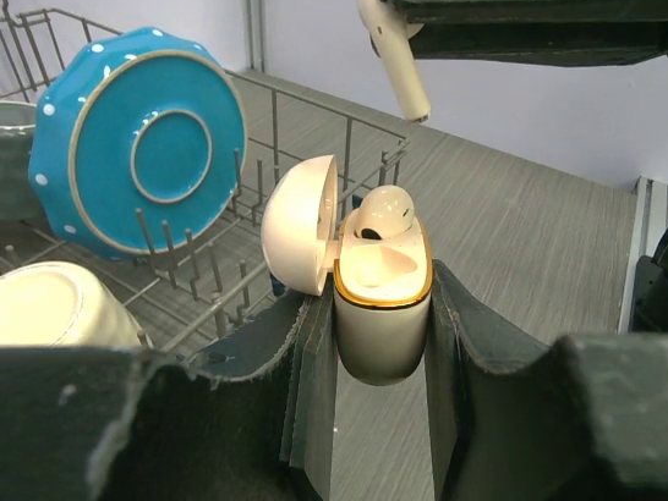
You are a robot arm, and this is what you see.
Between the white earbud at (389, 31) and the cream charging case at (382, 275), the distance is 0.05m.
At full length, the lid at (300, 214) measures close to 0.03m.
The distance from the camera to the lid at (300, 214) comes out to 0.10m.
Measured from the camera, the white earbud at (389, 31) is 0.09m away.
The camera sees the cream charging case at (382, 275) at a depth of 0.11m.
